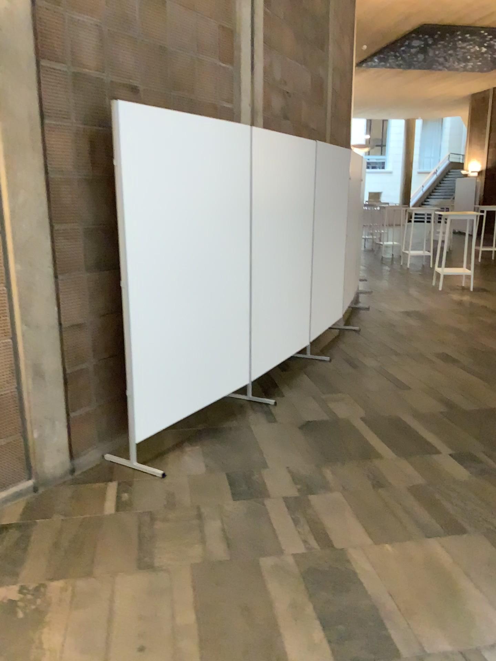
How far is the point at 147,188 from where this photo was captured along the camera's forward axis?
2.90m

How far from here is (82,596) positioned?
211 cm

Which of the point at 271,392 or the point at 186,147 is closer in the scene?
the point at 186,147

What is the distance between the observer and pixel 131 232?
2.86 meters

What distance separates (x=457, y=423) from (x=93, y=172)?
277 cm

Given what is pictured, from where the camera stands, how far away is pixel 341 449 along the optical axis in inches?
131

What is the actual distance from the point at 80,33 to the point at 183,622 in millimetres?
2689

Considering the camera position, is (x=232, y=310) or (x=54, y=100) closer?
(x=54, y=100)

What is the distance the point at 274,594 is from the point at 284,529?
424 millimetres

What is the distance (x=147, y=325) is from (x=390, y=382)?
2259mm

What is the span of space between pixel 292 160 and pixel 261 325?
53.6 inches

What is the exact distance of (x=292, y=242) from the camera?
4.55 m

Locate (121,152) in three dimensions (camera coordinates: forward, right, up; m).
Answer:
(2.75, -0.64, 0.88)

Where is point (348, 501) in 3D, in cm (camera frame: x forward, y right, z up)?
(275, 50, -86)

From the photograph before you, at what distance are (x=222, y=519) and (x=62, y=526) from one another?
2.43 feet

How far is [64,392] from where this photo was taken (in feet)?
9.57

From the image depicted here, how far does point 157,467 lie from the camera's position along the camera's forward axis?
310cm

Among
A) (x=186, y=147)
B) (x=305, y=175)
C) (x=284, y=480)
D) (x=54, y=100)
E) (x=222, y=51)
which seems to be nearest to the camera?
(x=54, y=100)

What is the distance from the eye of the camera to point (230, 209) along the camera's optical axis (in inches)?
142

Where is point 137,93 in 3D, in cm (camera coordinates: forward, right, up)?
(309, -63, 132)

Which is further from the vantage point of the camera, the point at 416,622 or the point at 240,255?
the point at 240,255

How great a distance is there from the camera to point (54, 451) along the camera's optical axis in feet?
9.53

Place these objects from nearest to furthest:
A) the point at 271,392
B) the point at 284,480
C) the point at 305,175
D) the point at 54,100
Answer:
the point at 54,100
the point at 284,480
the point at 271,392
the point at 305,175
